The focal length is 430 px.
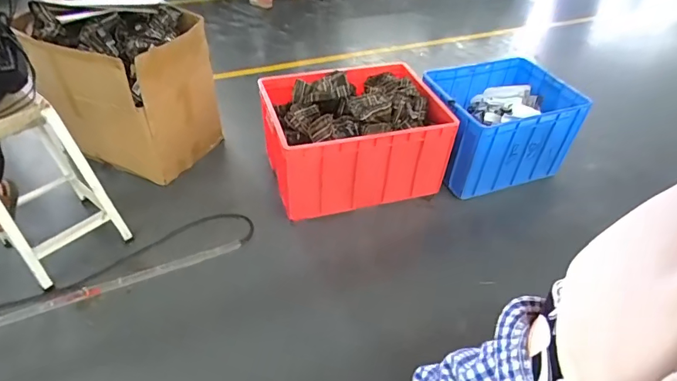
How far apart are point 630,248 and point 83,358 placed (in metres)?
1.63

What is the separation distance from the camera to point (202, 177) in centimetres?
196.8

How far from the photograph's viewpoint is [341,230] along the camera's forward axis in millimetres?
1696

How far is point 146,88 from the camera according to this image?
1.61 meters

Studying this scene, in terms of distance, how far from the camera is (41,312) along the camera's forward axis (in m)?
1.39

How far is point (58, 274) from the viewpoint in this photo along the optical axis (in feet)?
4.86

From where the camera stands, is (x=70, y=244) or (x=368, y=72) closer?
(x=70, y=244)

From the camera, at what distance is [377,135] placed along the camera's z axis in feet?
5.15

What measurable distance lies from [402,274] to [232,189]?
90.9 cm

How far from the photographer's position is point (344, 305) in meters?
1.66

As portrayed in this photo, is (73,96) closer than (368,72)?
Yes

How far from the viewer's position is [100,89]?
1577mm

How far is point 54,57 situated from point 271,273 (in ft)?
3.60

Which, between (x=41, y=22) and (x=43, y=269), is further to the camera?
(x=41, y=22)

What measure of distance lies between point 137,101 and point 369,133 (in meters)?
0.87

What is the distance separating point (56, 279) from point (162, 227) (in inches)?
18.02

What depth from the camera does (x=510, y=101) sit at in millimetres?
2072

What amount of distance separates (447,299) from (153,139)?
51.52 inches

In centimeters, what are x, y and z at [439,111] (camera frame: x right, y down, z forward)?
(40.6, -32.1, 175.3)

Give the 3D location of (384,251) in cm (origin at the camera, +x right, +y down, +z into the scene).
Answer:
(17.8, 23.4, 167.5)

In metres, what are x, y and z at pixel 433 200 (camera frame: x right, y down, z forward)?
(0.411, 0.042, 1.872)
